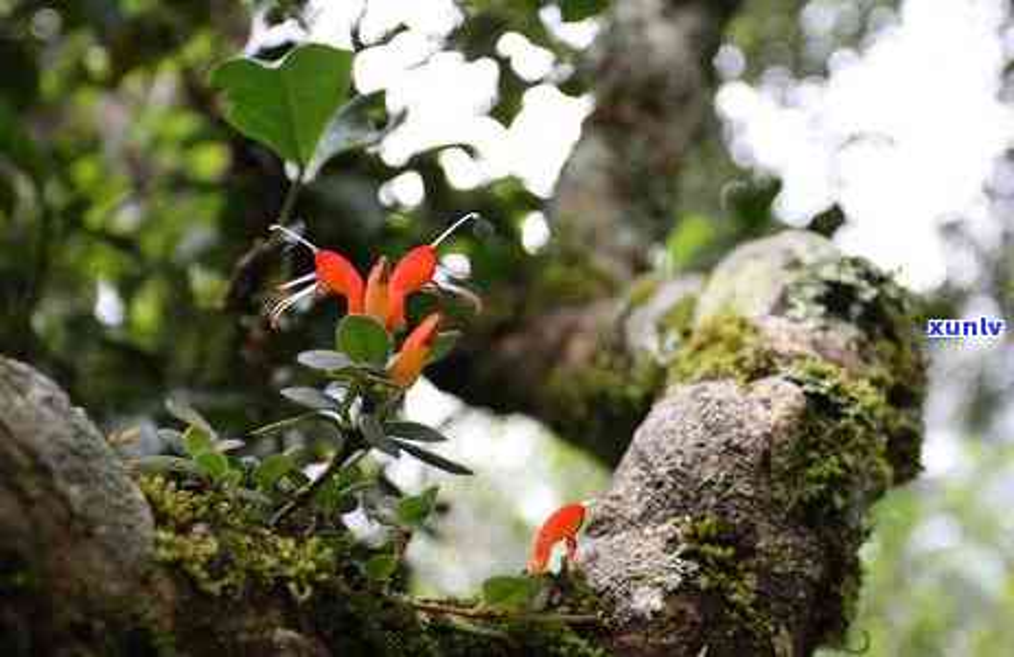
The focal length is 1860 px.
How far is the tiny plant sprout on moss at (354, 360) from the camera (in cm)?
53.5
